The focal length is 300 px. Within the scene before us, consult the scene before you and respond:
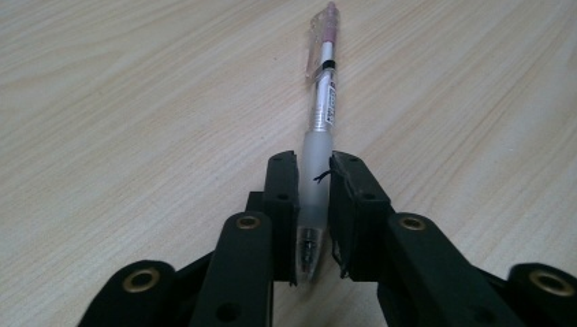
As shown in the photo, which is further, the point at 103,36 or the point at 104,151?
the point at 103,36

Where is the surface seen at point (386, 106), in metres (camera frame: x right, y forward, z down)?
(0.046, 0.138, -0.027)

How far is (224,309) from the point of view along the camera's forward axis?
0.161ft

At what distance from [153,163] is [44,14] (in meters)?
0.143

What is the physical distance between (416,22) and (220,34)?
0.370ft

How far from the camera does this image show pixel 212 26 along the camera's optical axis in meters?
0.171

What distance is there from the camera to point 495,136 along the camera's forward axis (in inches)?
5.06

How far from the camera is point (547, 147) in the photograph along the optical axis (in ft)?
0.410

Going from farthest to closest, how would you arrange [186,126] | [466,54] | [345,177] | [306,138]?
[466,54]
[186,126]
[306,138]
[345,177]

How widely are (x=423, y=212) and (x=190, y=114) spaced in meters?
0.107

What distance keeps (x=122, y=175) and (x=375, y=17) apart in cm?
15.9

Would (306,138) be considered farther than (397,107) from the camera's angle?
No

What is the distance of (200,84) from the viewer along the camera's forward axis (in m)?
0.146

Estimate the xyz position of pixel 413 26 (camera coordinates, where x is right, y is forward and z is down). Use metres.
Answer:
(0.072, 0.168, -0.078)

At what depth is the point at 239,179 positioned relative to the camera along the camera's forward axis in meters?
0.119

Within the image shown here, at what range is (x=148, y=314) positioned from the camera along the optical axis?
50 mm

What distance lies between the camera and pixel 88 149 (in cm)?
12.7

